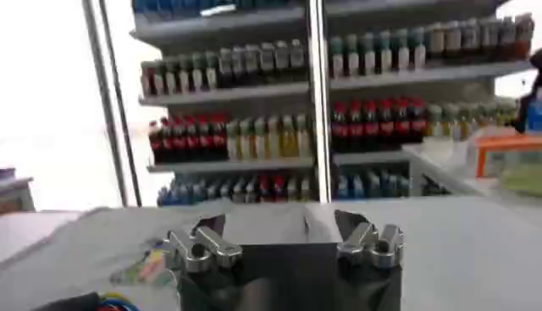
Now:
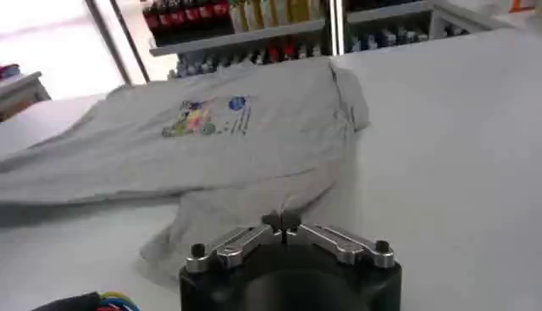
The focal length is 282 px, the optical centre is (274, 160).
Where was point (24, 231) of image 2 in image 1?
out of view
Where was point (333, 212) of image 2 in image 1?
out of view
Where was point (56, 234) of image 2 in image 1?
out of view
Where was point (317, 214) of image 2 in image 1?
out of view
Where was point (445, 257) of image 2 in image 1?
out of view
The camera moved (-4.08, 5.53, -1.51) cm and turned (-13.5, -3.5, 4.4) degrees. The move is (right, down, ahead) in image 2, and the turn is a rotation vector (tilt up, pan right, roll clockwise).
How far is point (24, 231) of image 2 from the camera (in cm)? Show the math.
Match in image 1: out of view, so can't triangulate
Depth: about 33.7 cm
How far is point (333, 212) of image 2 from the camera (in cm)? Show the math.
Match in image 1: out of view, so can't triangulate
Depth: about 27.5 cm
